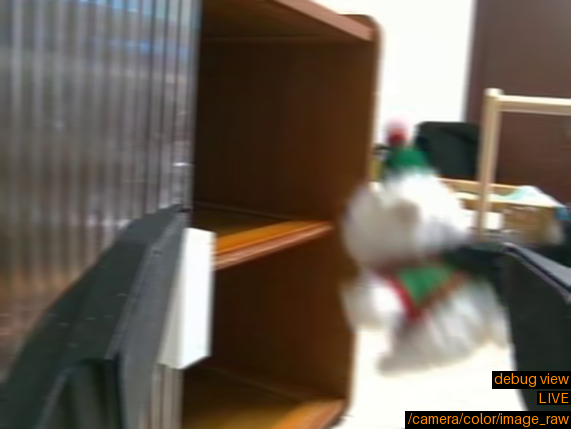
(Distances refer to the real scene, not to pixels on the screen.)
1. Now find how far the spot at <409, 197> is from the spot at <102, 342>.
About 23.8 cm.
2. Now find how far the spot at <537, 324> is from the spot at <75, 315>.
About 7.4 cm.
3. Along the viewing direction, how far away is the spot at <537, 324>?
About 9.6 cm.
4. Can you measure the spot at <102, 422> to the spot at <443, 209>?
About 23.8 cm.
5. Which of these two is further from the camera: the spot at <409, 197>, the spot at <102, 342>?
The spot at <409, 197>.
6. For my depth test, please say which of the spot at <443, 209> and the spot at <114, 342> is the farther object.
The spot at <443, 209>.
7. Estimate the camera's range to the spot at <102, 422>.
About 7.4 cm.
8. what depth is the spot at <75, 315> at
About 7.5 cm.
